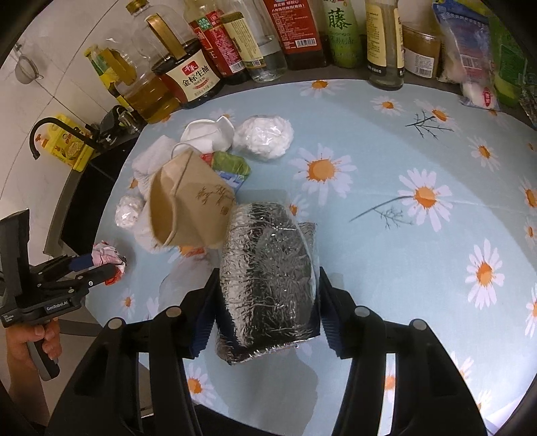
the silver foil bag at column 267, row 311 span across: 0.046 metres.
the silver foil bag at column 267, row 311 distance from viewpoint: 0.082 metres.
